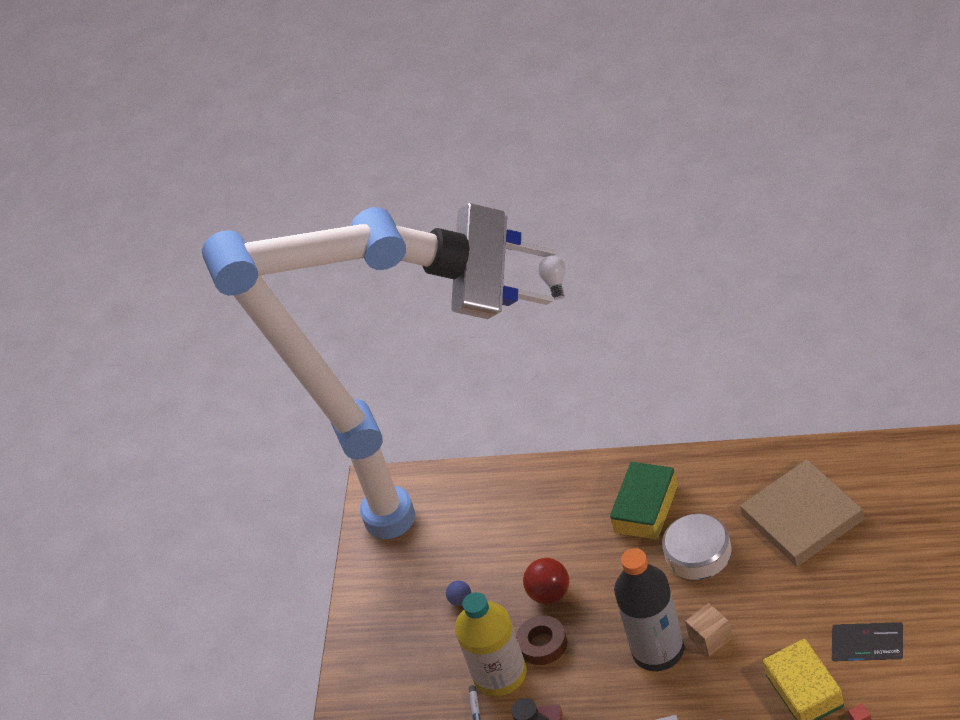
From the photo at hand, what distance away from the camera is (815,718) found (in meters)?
3.10

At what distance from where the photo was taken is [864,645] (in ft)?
10.37

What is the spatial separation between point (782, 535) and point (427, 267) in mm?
565

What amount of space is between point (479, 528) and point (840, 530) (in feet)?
1.56

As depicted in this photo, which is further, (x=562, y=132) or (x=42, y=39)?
(x=42, y=39)

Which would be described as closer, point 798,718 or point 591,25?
point 798,718

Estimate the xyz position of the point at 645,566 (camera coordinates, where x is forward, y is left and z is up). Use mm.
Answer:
(3082, -197, -245)

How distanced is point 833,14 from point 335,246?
2.36 m

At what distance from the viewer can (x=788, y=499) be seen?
3306 mm

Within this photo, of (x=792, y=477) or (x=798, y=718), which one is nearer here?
(x=798, y=718)

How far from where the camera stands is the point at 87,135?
5.44 metres

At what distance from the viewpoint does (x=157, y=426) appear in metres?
4.85

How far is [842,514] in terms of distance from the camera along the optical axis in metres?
3.27

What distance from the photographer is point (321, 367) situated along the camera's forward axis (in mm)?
3191

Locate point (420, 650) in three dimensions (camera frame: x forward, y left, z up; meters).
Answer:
(3.295, 0.076, -0.369)

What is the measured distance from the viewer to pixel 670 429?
15.057 feet

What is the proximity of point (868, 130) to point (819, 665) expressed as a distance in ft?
6.75
